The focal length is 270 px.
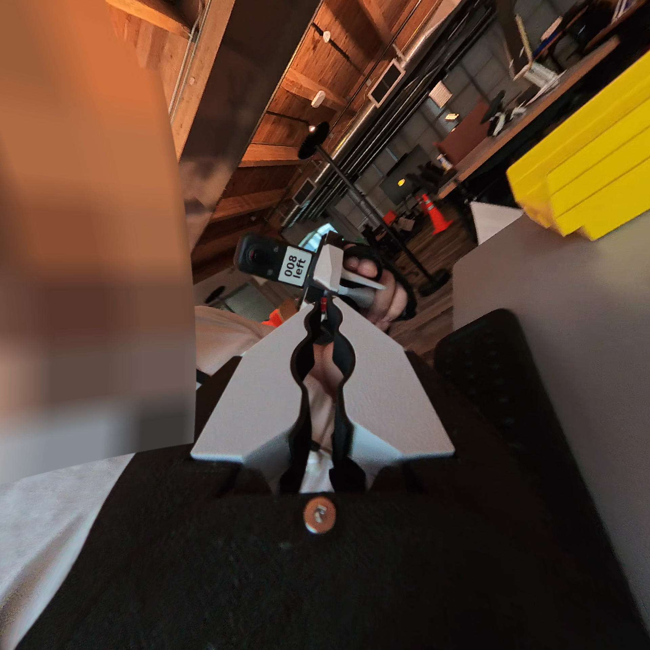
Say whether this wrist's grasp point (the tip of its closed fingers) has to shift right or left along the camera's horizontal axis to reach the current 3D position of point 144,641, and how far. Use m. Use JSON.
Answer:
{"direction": "left", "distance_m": 0.023}

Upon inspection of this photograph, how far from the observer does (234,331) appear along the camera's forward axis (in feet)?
1.22

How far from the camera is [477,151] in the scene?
1.71 metres

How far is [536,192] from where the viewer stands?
0.46 metres

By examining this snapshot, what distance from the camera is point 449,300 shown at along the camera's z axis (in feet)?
7.90

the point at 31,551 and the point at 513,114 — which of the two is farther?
the point at 513,114

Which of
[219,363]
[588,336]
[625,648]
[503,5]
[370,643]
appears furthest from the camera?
[503,5]

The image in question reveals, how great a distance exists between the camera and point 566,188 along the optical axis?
0.30m

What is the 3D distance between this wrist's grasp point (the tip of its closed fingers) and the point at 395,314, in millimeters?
128

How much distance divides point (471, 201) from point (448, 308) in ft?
3.35

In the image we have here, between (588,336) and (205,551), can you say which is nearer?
(205,551)

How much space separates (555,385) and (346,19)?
6.20 metres

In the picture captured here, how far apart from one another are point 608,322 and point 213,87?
11.862ft

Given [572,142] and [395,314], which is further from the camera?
[572,142]

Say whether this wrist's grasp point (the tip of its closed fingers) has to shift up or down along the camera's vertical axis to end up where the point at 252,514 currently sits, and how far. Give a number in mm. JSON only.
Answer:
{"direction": "down", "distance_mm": 48}

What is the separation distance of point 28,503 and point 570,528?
338mm

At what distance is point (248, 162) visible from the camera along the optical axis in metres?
4.46

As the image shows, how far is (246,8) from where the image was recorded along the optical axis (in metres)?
2.25

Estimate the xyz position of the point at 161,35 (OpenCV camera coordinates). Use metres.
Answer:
(-1.489, -2.649, 2.491)

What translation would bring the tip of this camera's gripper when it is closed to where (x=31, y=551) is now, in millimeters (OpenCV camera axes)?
(-191, 162, 26)

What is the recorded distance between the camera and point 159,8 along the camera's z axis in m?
2.11

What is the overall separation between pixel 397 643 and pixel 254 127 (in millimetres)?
3452

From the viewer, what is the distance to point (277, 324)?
3.26 meters

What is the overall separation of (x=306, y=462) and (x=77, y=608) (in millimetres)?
242

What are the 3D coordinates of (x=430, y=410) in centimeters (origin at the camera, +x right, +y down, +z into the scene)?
(2.9, 2.4, 7.5)

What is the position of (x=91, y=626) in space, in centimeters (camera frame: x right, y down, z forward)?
(-3.3, 4.3, 3.8)

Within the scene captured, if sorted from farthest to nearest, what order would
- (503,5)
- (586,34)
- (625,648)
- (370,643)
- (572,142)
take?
(586,34) → (503,5) → (572,142) → (625,648) → (370,643)
